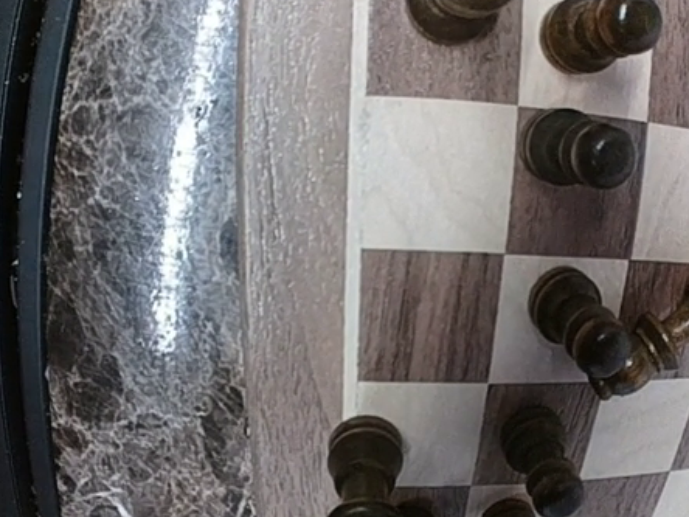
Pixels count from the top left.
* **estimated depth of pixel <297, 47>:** 10cm
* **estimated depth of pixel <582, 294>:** 10cm
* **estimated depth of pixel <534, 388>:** 12cm
